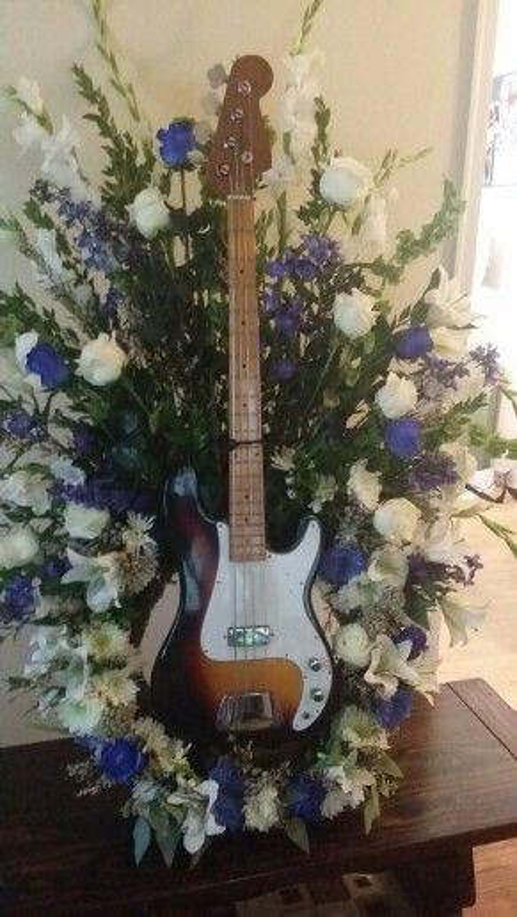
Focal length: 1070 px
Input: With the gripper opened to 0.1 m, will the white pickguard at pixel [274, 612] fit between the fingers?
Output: no
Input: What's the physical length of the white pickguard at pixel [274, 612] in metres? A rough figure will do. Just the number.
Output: 0.4
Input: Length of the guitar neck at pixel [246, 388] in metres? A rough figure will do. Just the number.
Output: 0.6
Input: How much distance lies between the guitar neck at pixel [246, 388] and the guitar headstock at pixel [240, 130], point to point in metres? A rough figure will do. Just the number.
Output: 0.4
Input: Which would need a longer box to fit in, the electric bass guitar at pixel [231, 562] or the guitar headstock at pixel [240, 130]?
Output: electric bass guitar
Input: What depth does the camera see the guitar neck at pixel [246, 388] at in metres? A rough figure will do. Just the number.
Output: 1.7
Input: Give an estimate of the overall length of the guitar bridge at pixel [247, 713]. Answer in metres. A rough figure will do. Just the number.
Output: 0.1
